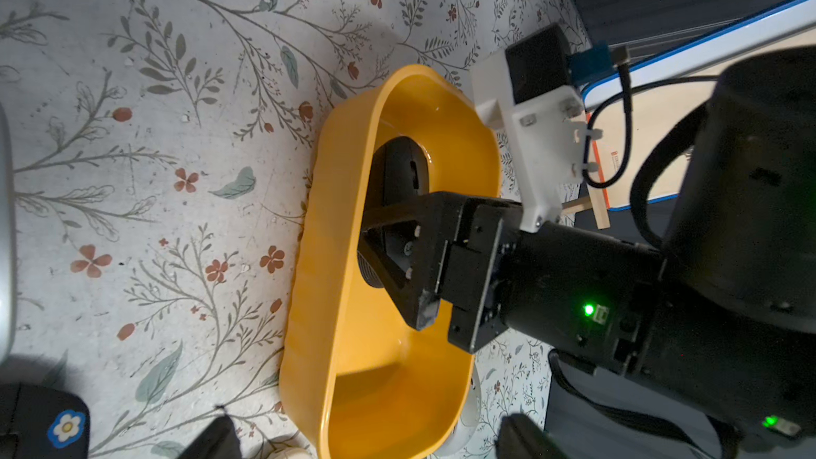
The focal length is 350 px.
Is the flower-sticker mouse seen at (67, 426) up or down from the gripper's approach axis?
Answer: Down.
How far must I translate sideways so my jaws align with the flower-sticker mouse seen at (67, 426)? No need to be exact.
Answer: Left 122 millimetres.
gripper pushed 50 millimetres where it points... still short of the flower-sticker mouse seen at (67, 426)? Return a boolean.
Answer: False
